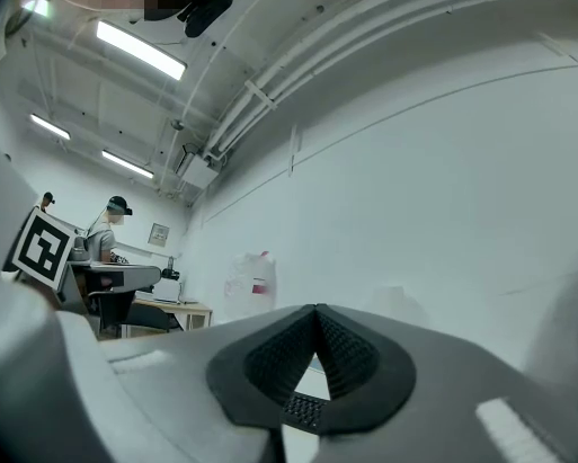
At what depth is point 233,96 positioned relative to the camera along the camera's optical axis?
7.496ft

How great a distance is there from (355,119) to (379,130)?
312mm

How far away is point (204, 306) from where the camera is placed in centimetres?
210.5

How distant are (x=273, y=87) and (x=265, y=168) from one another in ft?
3.00

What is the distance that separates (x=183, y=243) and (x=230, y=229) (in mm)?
3514

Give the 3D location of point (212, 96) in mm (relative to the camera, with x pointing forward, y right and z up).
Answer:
(2263, -1347, 2177)

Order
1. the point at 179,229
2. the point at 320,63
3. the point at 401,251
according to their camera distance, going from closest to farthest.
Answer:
the point at 401,251 → the point at 320,63 → the point at 179,229

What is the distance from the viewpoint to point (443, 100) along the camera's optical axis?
601mm

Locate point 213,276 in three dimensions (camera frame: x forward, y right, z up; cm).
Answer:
(223.1, -101.8, -60.7)

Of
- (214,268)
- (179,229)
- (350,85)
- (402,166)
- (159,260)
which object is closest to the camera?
(402,166)

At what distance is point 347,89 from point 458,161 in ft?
4.62

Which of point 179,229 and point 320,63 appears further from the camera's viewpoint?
point 179,229

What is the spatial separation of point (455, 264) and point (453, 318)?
0.702 ft

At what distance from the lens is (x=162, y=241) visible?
14.904 ft

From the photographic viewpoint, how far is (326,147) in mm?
1268

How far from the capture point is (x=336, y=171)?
110.9cm

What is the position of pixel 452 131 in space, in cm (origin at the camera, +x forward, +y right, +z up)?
(55.6, 84.2, 52.2)

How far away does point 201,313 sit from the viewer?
6.323 ft

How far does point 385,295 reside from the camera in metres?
0.54

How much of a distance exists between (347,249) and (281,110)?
8.456 feet

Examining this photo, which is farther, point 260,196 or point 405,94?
point 260,196

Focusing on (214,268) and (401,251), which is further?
(214,268)

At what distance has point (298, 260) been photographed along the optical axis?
1.14 meters
